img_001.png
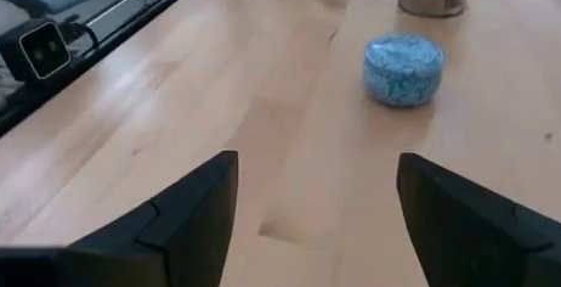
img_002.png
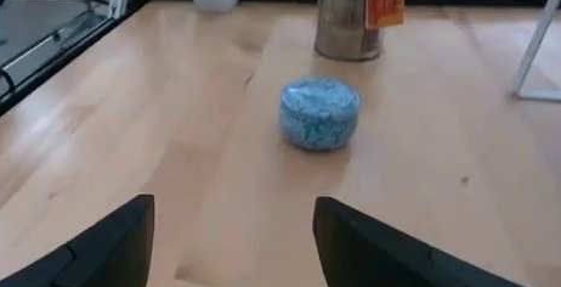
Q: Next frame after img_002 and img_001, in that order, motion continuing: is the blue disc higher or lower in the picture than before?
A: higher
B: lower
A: A
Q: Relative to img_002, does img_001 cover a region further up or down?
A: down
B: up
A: A
